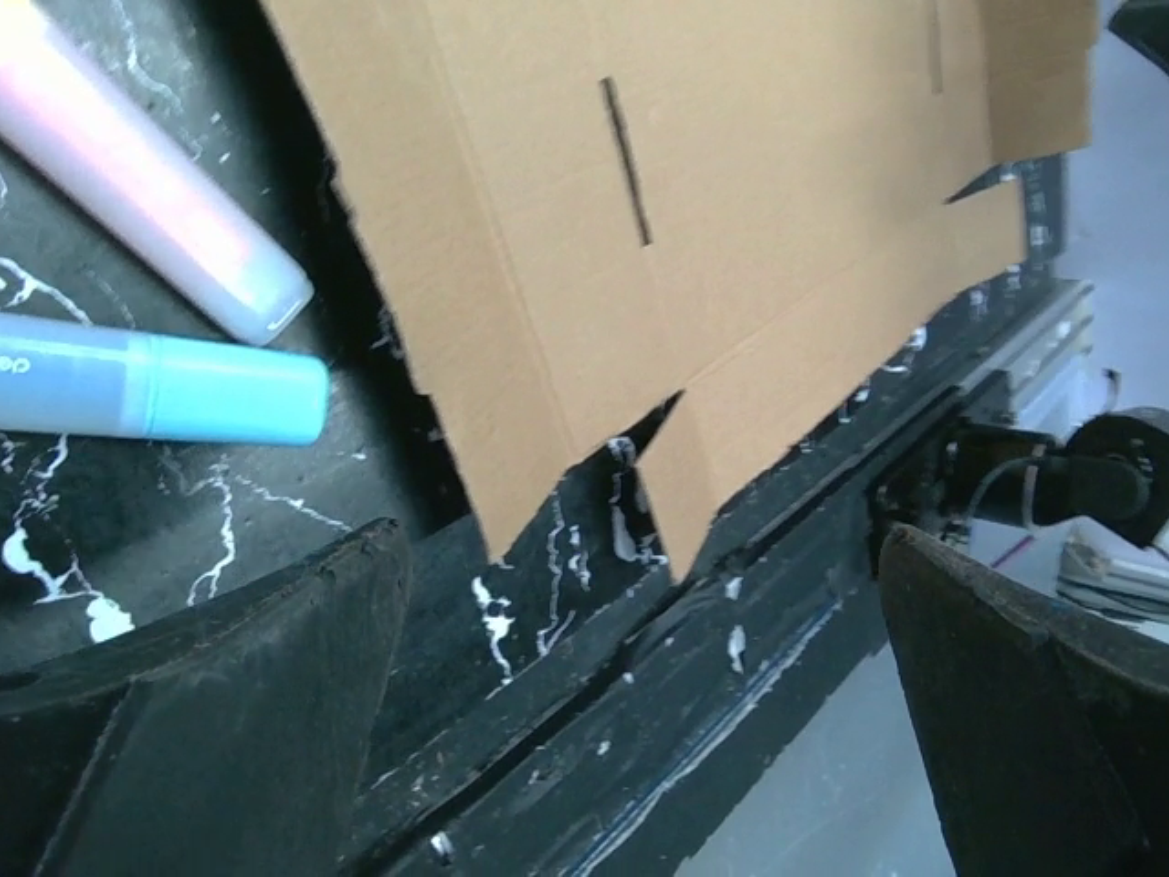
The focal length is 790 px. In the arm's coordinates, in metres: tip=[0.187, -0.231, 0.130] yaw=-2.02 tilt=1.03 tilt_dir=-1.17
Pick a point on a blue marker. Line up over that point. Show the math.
Blue marker: pixel (10, 373)
Going straight down, the gripper lands at: (348, 458)
Error right in the picture ≈ -0.077 m
Error up in the picture ≈ 0.031 m
Picture right, in the arm's axes = (cos(yaw), sin(yaw)) = (cos(-2.02), sin(-2.02)) = (-0.434, -0.901)
Picture up, in the arm's axes = (-sin(yaw), cos(yaw)) = (0.901, -0.434)
Move = error right × picture right + error up × picture up = -0.077 × (-0.434, -0.901) + 0.031 × (0.901, -0.434) = (0.061, 0.056) m
Goal = tip + move = (0.187, -0.231) + (0.061, 0.056) = (0.248, -0.175) m
Length of the move = √(0.061² + 0.056²) = 0.083 m
Lined up already (within 0.02 m)? 0.083 ≥ 0.02, so no
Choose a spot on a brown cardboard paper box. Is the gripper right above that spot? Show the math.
Brown cardboard paper box: pixel (649, 181)
Going straight down, the gripper lands at: (348, 458)
Error right in the picture ≈ 0.122 m
Error up in the picture ≈ 0.089 m
Picture right, in the arm's axes = (cos(yaw), sin(yaw)) = (cos(-2.02), sin(-2.02)) = (-0.434, -0.901)
Picture up, in the arm's axes = (-sin(yaw), cos(yaw)) = (0.901, -0.434)
Move = error right × picture right + error up × picture up = 0.122 × (-0.434, -0.901) + 0.089 × (0.901, -0.434) = (0.027, -0.149) m
Goal = tip + move = (0.187, -0.231) + (0.027, -0.149) = (0.214, -0.380) m
Length of the move = √(0.027² + (-0.149)²) = 0.151 m
Lined up (within 0.02 m)? 0.151 ≥ 0.02, so no
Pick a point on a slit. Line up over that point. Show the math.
Slit: pixel (607, 83)
Going straight down, the gripper lands at: (348, 458)
Error right in the picture ≈ 0.099 m
Error up in the picture ≈ 0.119 m
Picture right, in the arm's axes = (cos(yaw), sin(yaw)) = (cos(-2.02), sin(-2.02)) = (-0.434, -0.901)
Picture up, in the arm's axes = (-sin(yaw), cos(yaw)) = (0.901, -0.434)
Move = error right × picture right + error up × picture up = 0.099 × (-0.434, -0.901) + 0.119 × (0.901, -0.434) = (0.064, -0.141) m
Goal = tip + move = (0.187, -0.231) + (0.064, -0.141) = (0.251, -0.372) m
Length of the move = √(0.064² + (-0.141)²) = 0.155 m
Lined up already (within 0.02 m)? 0.155 ≥ 0.02, so no
